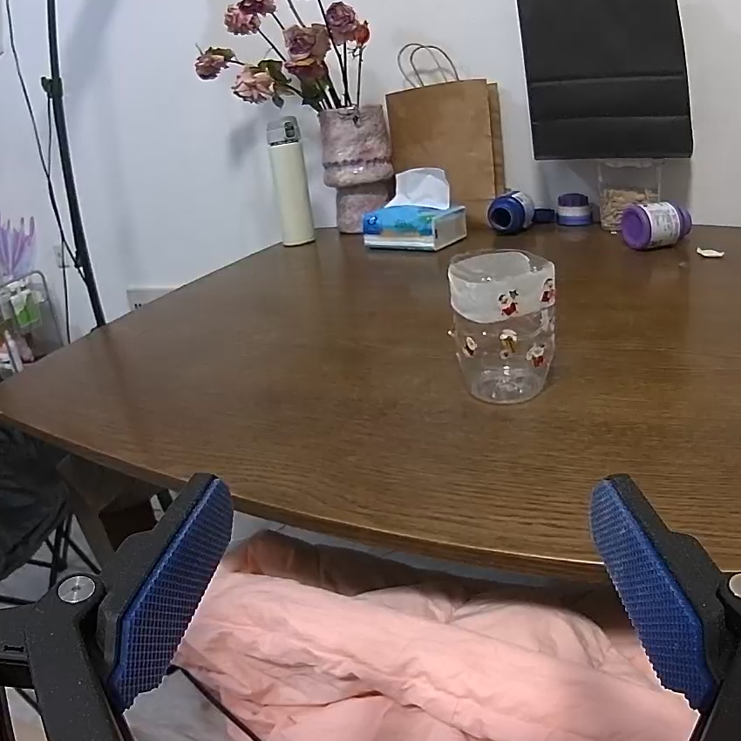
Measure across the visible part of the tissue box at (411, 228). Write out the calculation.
Physical span ≈ 16.6 cm
Edges: (362, 228), (466, 228)
Span in pixels = 466 - 362 = 104 px
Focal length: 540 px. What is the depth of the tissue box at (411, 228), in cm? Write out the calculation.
Depth = focal length * physical span / span in pixels = 540 * 16.6 / 104 = 86.2 cm
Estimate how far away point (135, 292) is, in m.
1.512
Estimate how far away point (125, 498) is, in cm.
56.8
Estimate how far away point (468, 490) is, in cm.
28.2
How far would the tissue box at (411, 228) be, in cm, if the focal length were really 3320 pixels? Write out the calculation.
Depth = focal length * physical span / span in pixels = 3320 * 16.6 / 104 = 529.9 cm
